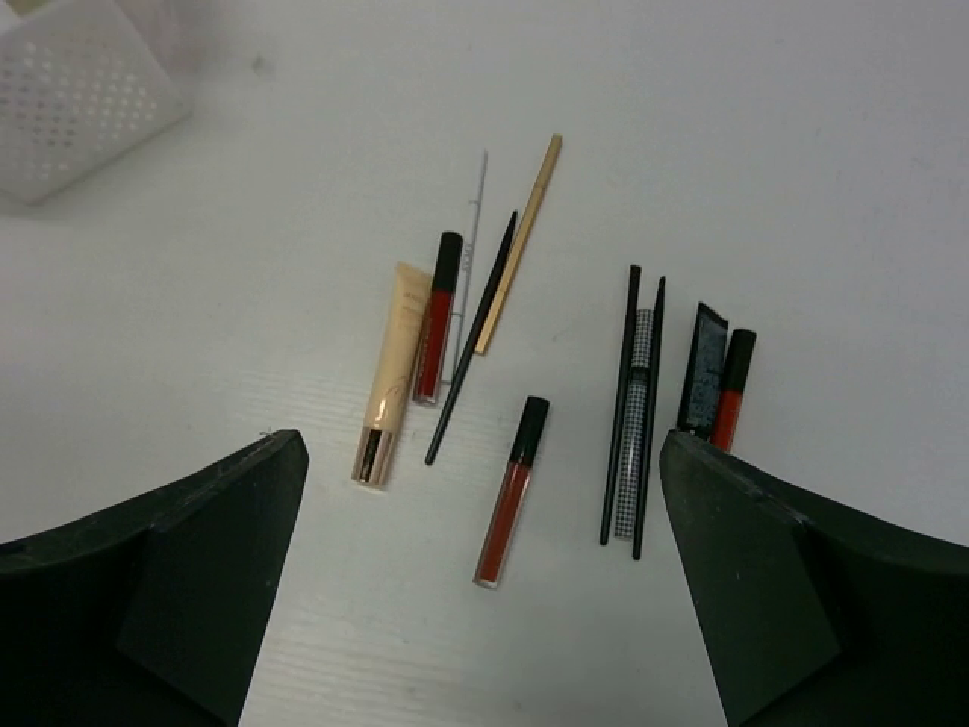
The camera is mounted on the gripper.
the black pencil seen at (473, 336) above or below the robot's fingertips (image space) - above
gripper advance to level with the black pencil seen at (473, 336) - 6.1 inches
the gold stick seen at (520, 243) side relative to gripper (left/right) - right
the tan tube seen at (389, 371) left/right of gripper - left
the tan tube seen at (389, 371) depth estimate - 12.8 inches
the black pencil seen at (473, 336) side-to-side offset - 0.2 inches left
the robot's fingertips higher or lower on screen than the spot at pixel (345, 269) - lower
